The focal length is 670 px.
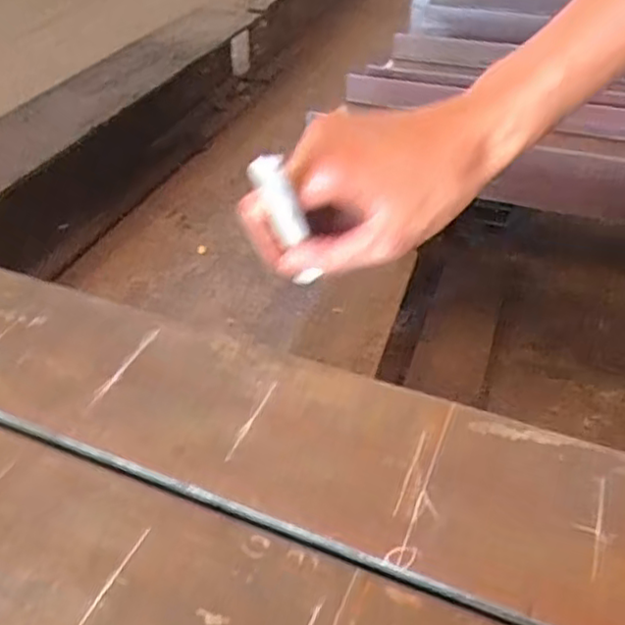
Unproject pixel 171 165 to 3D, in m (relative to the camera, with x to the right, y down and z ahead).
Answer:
(-0.519, -0.540, 2.431)

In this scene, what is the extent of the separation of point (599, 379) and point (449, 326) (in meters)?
0.484

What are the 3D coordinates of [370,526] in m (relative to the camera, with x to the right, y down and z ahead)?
(0.046, 0.169, 0.535)

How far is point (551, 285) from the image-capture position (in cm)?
223.5

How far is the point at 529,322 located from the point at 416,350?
0.552 meters

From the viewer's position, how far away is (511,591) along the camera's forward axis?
494mm

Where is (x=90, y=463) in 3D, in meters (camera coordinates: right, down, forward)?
(-0.195, 0.133, 0.586)

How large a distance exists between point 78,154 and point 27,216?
25.8 cm

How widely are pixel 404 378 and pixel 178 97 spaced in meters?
1.240

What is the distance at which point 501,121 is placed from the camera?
318 millimetres

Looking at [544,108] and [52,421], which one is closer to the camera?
[544,108]

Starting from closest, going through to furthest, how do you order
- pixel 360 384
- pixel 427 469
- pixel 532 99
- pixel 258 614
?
pixel 532 99 → pixel 258 614 → pixel 427 469 → pixel 360 384

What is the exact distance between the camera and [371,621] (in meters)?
0.491

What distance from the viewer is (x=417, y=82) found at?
1.998m

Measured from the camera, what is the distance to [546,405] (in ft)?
6.797

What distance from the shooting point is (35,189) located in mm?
2107

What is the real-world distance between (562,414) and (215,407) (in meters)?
1.566

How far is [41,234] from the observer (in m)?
2.180

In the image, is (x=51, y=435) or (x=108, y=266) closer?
(x=51, y=435)

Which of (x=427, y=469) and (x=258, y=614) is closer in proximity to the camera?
(x=258, y=614)

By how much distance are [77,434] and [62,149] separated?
171.7 cm

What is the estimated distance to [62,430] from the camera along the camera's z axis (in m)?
0.599

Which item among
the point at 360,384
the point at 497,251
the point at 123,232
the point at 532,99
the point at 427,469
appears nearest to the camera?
the point at 532,99
